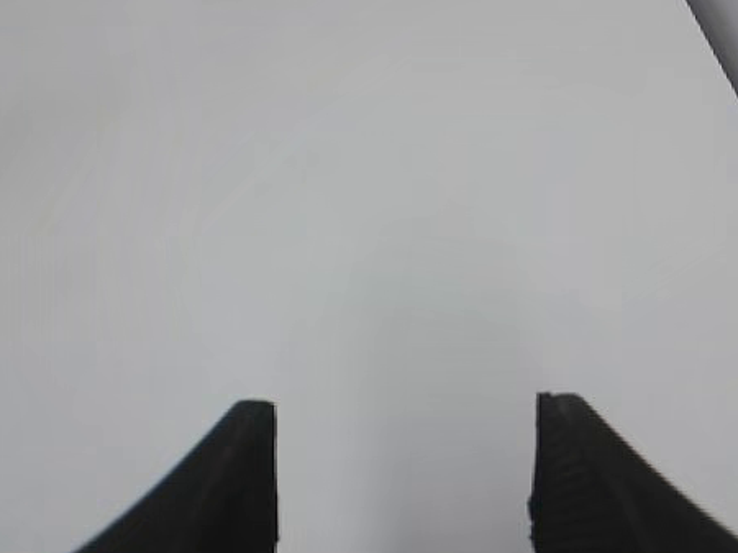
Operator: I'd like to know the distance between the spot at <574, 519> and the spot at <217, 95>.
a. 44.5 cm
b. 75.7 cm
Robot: a
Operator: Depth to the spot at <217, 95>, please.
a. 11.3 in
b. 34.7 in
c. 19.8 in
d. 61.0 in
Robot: c
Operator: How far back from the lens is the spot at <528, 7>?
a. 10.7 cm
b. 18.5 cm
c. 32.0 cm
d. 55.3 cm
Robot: d
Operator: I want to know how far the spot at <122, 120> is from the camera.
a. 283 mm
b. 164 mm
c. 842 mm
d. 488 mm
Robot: d
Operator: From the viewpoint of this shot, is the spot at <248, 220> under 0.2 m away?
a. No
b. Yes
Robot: a
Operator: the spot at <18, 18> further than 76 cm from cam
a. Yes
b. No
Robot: b
